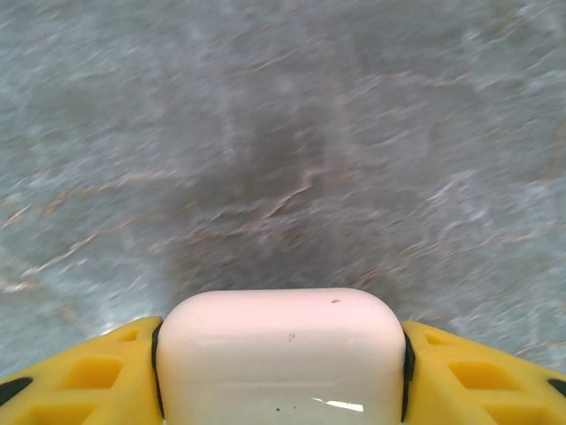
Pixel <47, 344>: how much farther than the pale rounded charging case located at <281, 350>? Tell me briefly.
Close to 1.7 in.
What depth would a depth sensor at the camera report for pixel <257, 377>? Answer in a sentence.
That's 2.7 in.
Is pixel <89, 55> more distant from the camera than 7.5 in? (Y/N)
N
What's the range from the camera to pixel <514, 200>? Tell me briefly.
Somewhere near 4.4 in.
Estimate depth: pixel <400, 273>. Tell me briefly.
Estimated at 4.4 in.
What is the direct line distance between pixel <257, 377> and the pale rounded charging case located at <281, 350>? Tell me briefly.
roughly 0.3 in
